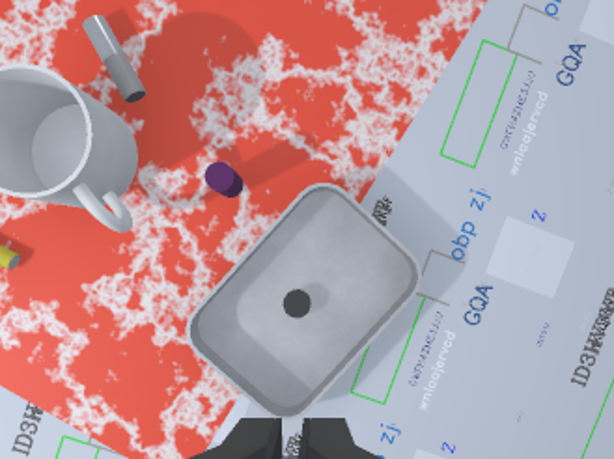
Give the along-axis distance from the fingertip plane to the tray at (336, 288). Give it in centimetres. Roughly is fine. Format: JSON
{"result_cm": 31}
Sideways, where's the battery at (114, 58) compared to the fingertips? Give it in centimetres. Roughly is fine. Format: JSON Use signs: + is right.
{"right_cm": -16}
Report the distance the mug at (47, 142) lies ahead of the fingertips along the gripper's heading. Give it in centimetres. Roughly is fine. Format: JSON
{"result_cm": 31}
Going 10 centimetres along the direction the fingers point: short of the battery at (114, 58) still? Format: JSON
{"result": true}
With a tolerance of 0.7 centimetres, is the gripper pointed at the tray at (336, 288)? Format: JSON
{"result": false}
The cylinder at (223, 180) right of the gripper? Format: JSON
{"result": false}
